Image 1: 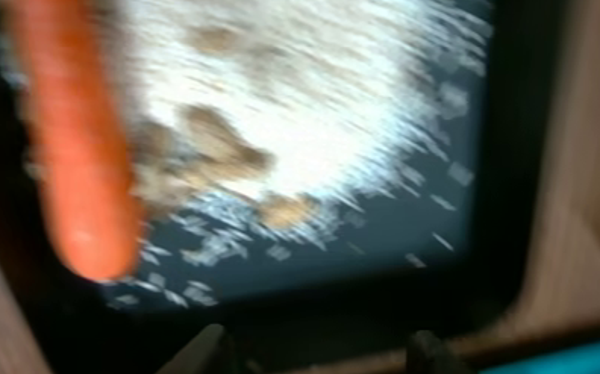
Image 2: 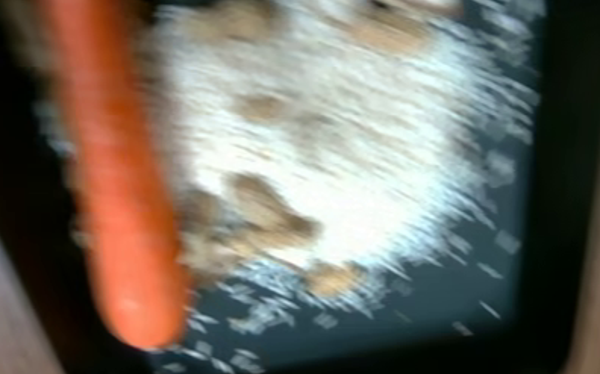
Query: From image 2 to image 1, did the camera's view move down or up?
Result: down
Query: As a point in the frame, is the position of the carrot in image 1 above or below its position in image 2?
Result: above
